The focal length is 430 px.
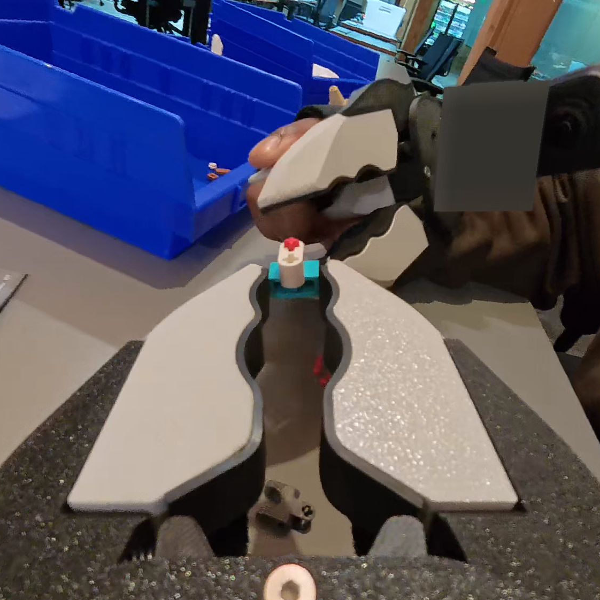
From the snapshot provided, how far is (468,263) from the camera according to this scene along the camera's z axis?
35.9 centimetres

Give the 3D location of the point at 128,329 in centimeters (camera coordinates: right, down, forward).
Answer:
(-9.7, 1.6, 24.2)

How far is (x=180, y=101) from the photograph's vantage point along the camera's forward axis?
438mm

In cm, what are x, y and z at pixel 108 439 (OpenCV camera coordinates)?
(-3.2, 2.3, 7.2)

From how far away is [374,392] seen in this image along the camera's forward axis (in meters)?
0.08

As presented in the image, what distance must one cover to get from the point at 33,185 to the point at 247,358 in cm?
29.1

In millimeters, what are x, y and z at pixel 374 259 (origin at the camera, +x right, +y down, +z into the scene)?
(31, -17, 183)

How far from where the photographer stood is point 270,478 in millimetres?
195

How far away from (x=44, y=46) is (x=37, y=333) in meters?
0.39

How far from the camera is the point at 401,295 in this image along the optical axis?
1.161ft

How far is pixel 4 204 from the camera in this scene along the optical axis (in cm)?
30.5

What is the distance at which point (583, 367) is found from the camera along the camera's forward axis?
362 mm

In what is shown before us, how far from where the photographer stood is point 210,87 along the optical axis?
0.42 m

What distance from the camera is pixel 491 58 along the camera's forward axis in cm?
108.5
